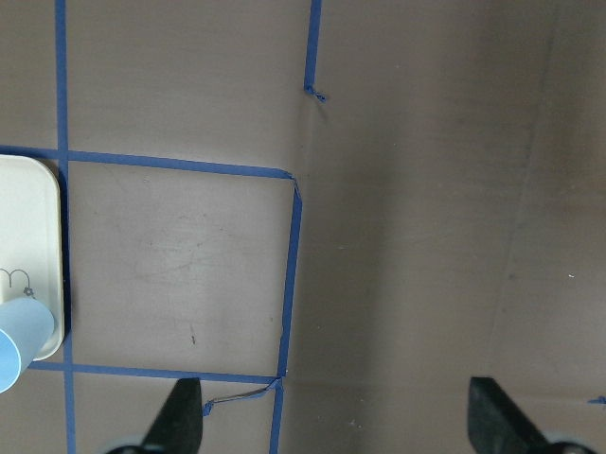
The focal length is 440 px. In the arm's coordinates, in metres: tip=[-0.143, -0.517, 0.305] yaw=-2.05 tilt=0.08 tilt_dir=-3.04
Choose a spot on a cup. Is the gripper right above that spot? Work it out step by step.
Cup: pixel (26, 321)
Where the gripper would land: (305, 230)
Offset right in the picture ≈ -0.278 m
Offset up in the picture ≈ -0.074 m
Picture right, in the arm's axes = (cos(yaw), sin(yaw)) = (cos(-2.05), sin(-2.05)) = (-0.461, -0.887)
Picture up, in the arm's axes = (-sin(yaw), cos(yaw)) = (0.887, -0.461)
Move = offset right × picture right + offset up × picture up = -0.278 × (-0.461, -0.887) + (-0.074) × (0.887, -0.461) = (0.063, 0.281) m
Goal = tip + move = (-0.143, -0.517) + (0.063, 0.281) = (-0.080, -0.236) m
Distance to move = √(0.063² + 0.281²) = 0.288 m
Lined up (within 0.02 m)? 0.288 ≥ 0.02, so no
